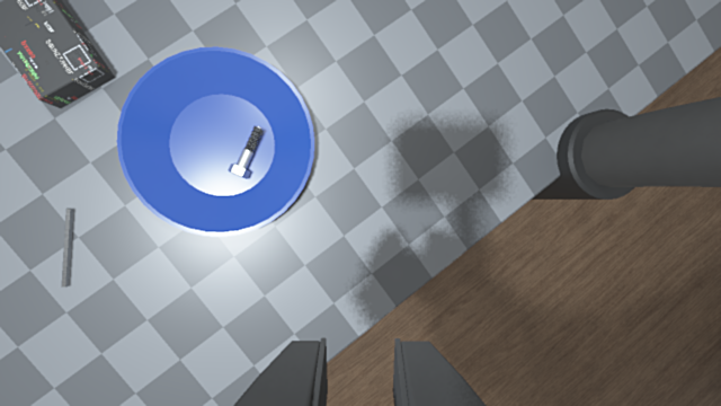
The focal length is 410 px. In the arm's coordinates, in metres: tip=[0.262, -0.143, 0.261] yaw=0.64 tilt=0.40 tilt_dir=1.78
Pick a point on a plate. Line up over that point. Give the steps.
Plate: pixel (210, 134)
Spot straight below the gripper: (307, 241)
Offset right in the picture ≈ -0.084 m
Offset up in the picture ≈ 0.093 m
Picture right, in the arm's axes = (cos(yaw), sin(yaw)) = (cos(0.64), sin(0.64)) = (0.802, 0.597)
Picture up, in the arm's axes = (-sin(yaw), cos(yaw)) = (-0.597, 0.802)
Move = offset right × picture right + offset up × picture up = -0.084 × (0.802, 0.597) + 0.093 × (-0.597, 0.802) = (-0.123, 0.024) m
New position = tip + move = (0.262, -0.143) + (-0.123, 0.024) = (0.139, -0.119) m
Distance to move = √((-0.123)² + 0.024²) = 0.125 m
Already lined up (within 0.02 m)? 0.125 ≥ 0.02, so no
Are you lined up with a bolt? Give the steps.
Bolt: pixel (247, 153)
Spot straight below the gripper: (307, 241)
Offset right in the picture ≈ -0.052 m
Offset up in the picture ≈ 0.076 m
Picture right, in the arm's axes = (cos(yaw), sin(yaw)) = (cos(0.64), sin(0.64)) = (0.802, 0.597)
Picture up, in the arm's axes = (-sin(yaw), cos(yaw)) = (-0.597, 0.802)
Move = offset right × picture right + offset up × picture up = -0.052 × (0.802, 0.597) + 0.076 × (-0.597, 0.802) = (-0.087, 0.030) m
New position = tip + move = (0.262, -0.143) + (-0.087, 0.030) = (0.175, -0.113) m
Distance to move = √((-0.087)² + 0.030²) = 0.092 m
Lined up (within 0.02 m)? 0.092 ≥ 0.02, so no
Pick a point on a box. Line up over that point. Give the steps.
Box: pixel (51, 51)
Spot straight below the gripper: (307, 241)
Offset right in the picture ≈ -0.193 m
Offset up in the picture ≈ 0.148 m
Picture right, in the arm's axes = (cos(yaw), sin(yaw)) = (cos(0.64), sin(0.64)) = (0.802, 0.597)
Picture up, in the arm's axes = (-sin(yaw), cos(yaw)) = (-0.597, 0.802)
Move = offset right × picture right + offset up × picture up = -0.193 × (0.802, 0.597) + 0.148 × (-0.597, 0.802) = (-0.243, 0.003) m
New position = tip + move = (0.262, -0.143) + (-0.243, 0.003) = (0.019, -0.140) m
Distance to move = √((-0.243)² + 0.003²) = 0.243 m
Already lined up (within 0.02 m)? 0.243 ≥ 0.02, so no
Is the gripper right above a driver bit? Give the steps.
Driver bit: pixel (67, 247)
Spot straight below the gripper: (307, 241)
Offset right in the picture ≈ -0.195 m
Offset up in the picture ≈ -0.003 m
Picture right, in the arm's axes = (cos(yaw), sin(yaw)) = (cos(0.64), sin(0.64)) = (0.802, 0.597)
Picture up, in the arm's axes = (-sin(yaw), cos(yaw)) = (-0.597, 0.802)
Move = offset right × picture right + offset up × picture up = -0.195 × (0.802, 0.597) + (-0.003) × (-0.597, 0.802) = (-0.155, -0.119) m
New position = tip + move = (0.262, -0.143) + (-0.155, -0.119) = (0.107, -0.262) m
Distance to move = √((-0.155)² + (-0.119)²) = 0.195 m
Lined up (within 0.02 m)? 0.195 ≥ 0.02, so no
